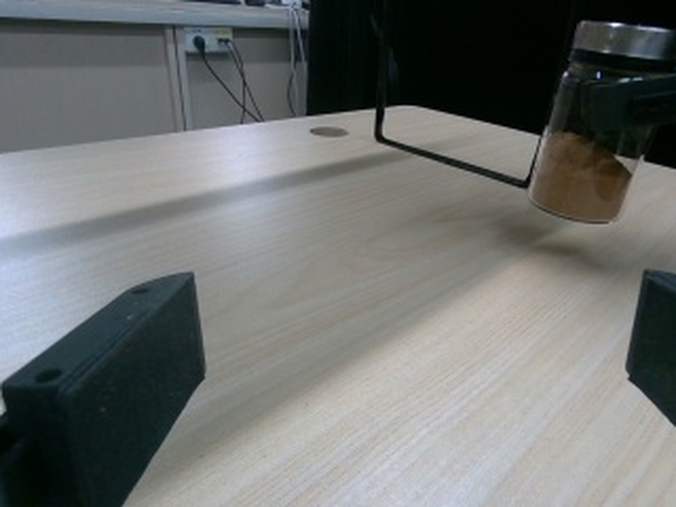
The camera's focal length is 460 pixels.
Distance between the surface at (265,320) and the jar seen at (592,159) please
~200mm

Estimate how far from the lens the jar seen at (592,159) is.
~248mm

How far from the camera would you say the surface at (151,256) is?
~281mm

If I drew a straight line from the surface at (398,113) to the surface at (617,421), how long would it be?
~590mm

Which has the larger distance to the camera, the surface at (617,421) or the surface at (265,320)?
the surface at (265,320)

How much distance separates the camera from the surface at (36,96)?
~1408mm

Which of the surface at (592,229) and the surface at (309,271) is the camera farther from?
the surface at (592,229)

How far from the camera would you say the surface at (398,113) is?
~692mm

